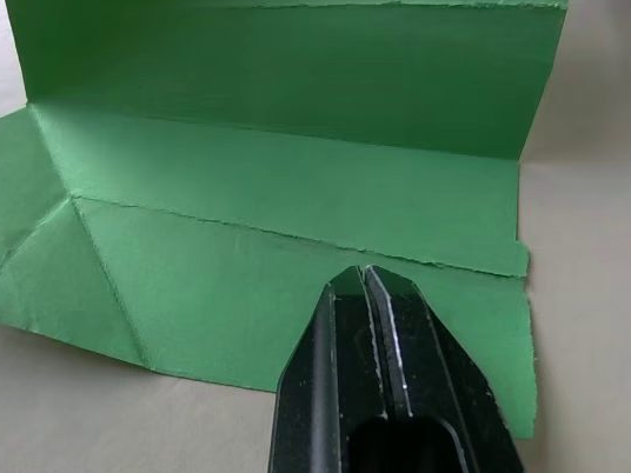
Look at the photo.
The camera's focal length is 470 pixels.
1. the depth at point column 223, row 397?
Approximately 0.093 m
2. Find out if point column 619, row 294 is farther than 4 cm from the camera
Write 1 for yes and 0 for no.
1
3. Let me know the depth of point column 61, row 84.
Approximately 0.143 m
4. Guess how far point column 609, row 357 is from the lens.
Approximately 0.094 m
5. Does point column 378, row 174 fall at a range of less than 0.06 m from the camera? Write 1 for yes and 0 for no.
0
